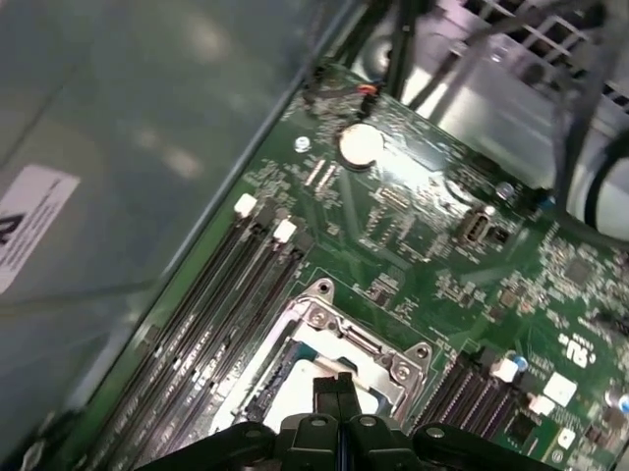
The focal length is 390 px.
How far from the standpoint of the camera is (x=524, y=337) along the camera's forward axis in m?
0.187

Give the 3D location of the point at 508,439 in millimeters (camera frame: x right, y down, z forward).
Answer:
(91, 93, 179)

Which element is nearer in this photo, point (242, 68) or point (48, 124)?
point (48, 124)

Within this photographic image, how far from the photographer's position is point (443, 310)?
0.186m

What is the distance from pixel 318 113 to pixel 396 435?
0.473 ft

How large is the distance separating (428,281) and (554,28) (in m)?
0.131

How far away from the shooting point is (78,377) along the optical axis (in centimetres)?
16.2

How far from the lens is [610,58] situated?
0.121 metres

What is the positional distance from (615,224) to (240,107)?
19.9 centimetres

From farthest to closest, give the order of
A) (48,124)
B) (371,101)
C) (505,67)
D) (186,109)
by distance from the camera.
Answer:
(505,67) > (371,101) > (186,109) > (48,124)

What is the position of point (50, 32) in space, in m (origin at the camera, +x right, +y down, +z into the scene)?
(-0.040, -0.031, 0.058)

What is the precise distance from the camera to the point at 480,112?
8.07 inches

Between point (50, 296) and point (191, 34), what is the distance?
7.5 centimetres

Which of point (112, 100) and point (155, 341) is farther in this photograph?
point (155, 341)

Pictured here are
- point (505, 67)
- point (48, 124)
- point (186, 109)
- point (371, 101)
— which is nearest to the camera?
point (48, 124)

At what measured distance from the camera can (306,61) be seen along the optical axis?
16.1cm

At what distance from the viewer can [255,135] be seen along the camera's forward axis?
180mm

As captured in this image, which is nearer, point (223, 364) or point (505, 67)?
point (223, 364)

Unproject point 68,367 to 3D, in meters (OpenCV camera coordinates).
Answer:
(-0.092, 0.048, 0.146)

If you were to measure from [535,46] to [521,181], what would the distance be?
0.227 ft

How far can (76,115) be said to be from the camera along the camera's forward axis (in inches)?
2.84

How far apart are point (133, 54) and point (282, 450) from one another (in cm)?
9.8

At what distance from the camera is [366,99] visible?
178mm
